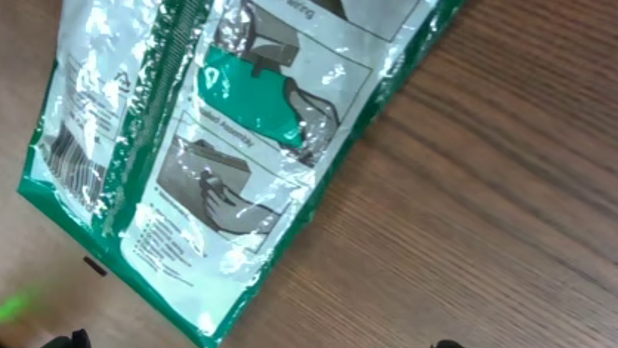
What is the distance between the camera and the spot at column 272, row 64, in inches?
Roughly 6.2 inches.

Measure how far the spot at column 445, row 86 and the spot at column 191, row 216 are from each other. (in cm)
roughly 11.0 centimetres

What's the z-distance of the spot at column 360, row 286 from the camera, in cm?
It's 19.4 centimetres away.

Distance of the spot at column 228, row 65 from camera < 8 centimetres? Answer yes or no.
no

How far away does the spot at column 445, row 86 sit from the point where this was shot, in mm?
Roughly 155 millimetres.

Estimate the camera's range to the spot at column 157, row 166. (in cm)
The spot at column 157, row 166 sits about 19.4 centimetres away.

